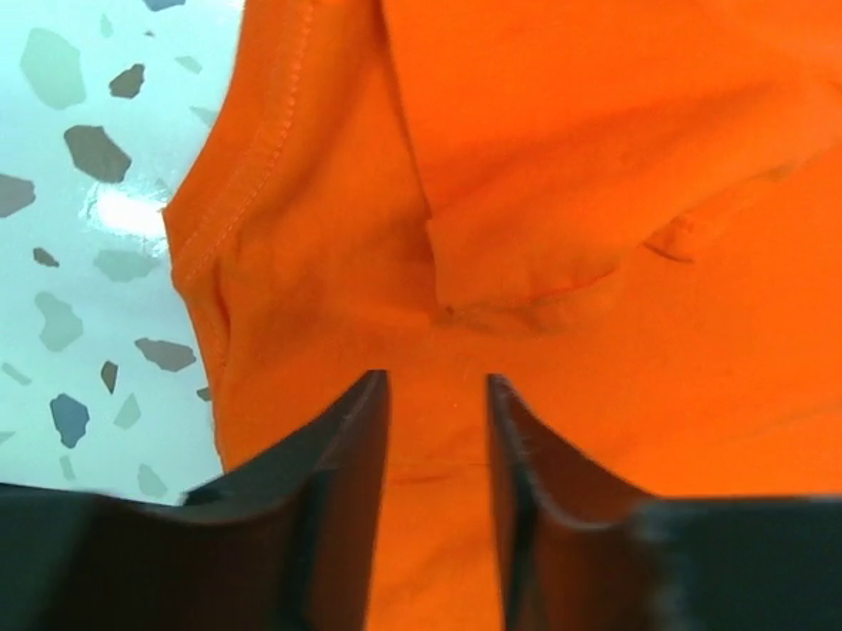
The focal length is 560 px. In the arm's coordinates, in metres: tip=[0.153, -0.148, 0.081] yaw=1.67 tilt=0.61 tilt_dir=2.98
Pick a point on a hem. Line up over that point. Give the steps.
Hem: at (251, 144)
Going straight down, the gripper lands at: (410, 310)
Offset right in the picture ≈ -0.053 m
Offset up in the picture ≈ 0.062 m
Picture right, in the arm's axes = (cos(yaw), sin(yaw)) = (cos(1.67), sin(1.67)) = (-0.099, 0.995)
Picture up, in the arm's axes = (-sin(yaw), cos(yaw)) = (-0.995, -0.099)
Move = offset right × picture right + offset up × picture up = -0.053 × (-0.099, 0.995) + 0.062 × (-0.995, -0.099) = (-0.056, -0.059) m
Target = tip + move = (0.153, -0.148) + (-0.056, -0.059) = (0.097, -0.207) m
Length of the move = √((-0.056)² + (-0.059)²) = 0.081 m
Already lined up (within 0.02 m)? 0.081 ≥ 0.02, so no
